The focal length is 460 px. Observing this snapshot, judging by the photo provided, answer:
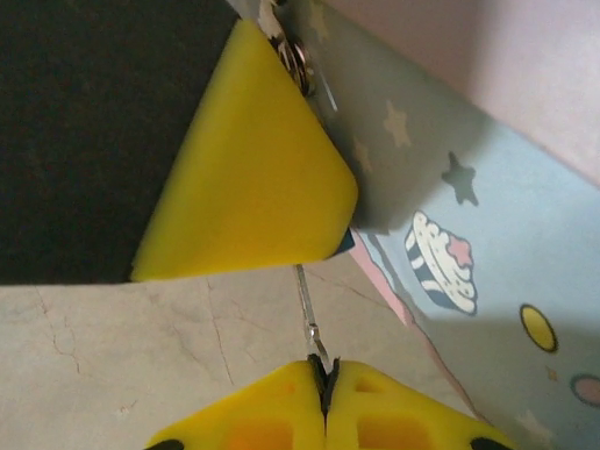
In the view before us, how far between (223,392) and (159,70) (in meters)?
0.14

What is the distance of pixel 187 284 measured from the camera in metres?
0.20

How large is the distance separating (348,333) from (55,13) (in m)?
0.13

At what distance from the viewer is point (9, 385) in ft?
0.76

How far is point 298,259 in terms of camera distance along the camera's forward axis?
7.5 cm

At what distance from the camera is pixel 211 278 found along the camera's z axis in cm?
20.0

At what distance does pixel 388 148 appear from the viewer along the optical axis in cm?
7.0

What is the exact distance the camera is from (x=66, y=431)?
7.84 inches

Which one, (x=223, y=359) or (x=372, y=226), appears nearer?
(x=372, y=226)

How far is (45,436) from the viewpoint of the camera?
0.669ft

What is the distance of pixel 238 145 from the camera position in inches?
2.29

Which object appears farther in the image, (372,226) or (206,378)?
(206,378)

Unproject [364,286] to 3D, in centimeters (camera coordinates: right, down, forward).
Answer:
(2.3, 2.2, 16.2)

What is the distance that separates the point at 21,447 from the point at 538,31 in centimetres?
25.1

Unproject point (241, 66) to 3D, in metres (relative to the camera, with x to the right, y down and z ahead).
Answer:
(-0.007, -0.019, 0.056)

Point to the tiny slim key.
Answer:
[309,315]

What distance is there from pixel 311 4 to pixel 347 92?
0.59 inches

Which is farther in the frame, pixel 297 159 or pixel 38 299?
pixel 38 299
